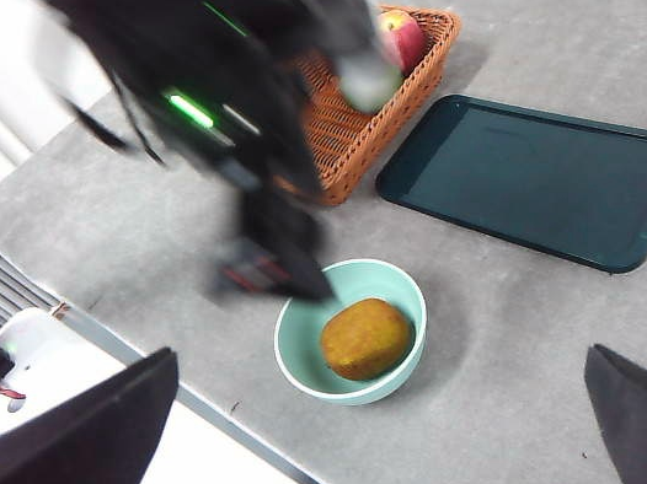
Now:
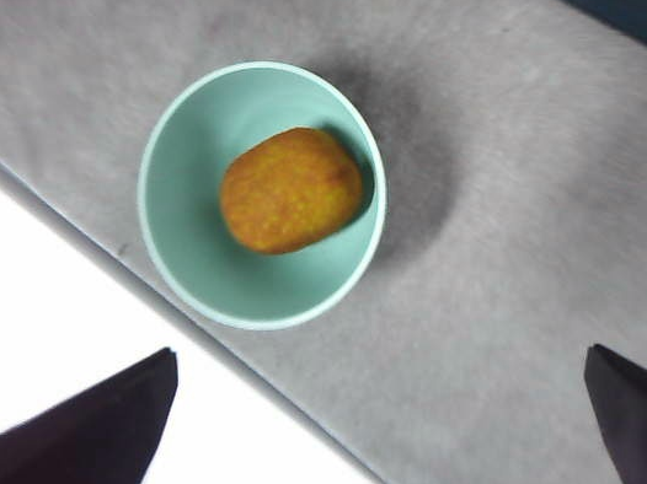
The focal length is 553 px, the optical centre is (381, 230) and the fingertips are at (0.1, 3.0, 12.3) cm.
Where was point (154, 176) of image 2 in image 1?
[285, 324]
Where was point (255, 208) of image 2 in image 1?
[345, 336]
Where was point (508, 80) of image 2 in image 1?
[490, 280]
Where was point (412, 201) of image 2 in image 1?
[440, 349]
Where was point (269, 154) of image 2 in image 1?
[356, 308]
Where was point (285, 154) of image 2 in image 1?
[366, 306]
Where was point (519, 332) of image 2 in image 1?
[522, 423]
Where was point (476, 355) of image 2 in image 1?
[495, 445]
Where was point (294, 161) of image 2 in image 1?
[371, 309]
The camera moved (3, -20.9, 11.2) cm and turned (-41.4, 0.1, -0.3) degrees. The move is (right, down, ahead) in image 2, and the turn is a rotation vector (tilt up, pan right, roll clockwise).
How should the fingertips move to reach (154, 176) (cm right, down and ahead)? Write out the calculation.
Same point in image 1: (285, 324)
Lens distortion: small
With the camera's turn undone = (285, 324) rotated by (41.4, -0.1, 0.3) degrees = (269, -113)
Shift in y = -113 - 176 = -289 px
Pixels from centre = -113 - 230 = -343 px
Depth = (focal length × move down - pixels from centre × move ahead) / shift = (553 × (-20.9) - (-343) × 11.2) / (-289) = (-11557.7 - (-3841.6)) / (-289) = -7716.1 / (-289) = 26.7 cm
Right of the camera = (x - centre x) × depth / focal length = (154 - 381) × 26.7 / 553 = -11.0 cm
Down from the camera = (y - centre y) × depth / focal length = (176 - 230) × 26.7 / 553 = -2.6 cm
Offset = (right, down, depth) - fingertips = (-11.0, -2.6, 26.7) - (0.1, 3.0, 12.3) = (-11.1, -5.6, 14.4) cm
Between the fingers? no
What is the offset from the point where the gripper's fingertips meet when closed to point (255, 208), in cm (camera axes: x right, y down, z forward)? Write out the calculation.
Same point in image 1: (345, 336)
Lens distortion: small
With the camera's turn undone = (345, 336) rotated by (41.4, -0.1, 0.3) degrees = (339, -97)
Shift in y = -97 - 208 = -305 px
Pixels from centre = -97 - 230 = -327 px
Depth = (focal length × move down - pixels from centre × move ahead) / shift = (553 × (-20.9) - (-327) × 11.2) / (-305) = (-11557.7 - (-3662.4)) / (-305) = -7895.3 / (-305) = 25.9 cm
Right of the camera = (x - centre x) × depth / focal length = (255 - 381) × 25.9 / 553 = -5.9 cm
Down from the camera = (y - centre y) × depth / focal length = (208 - 230) × 25.9 / 553 = -1.0 cm
Offset = (right, down, depth) - fingertips = (-5.9, -1.0, 25.9) - (0.1, 3.0, 12.3) = (-6.0, -4.0, 13.6) cm
Between the fingers? no
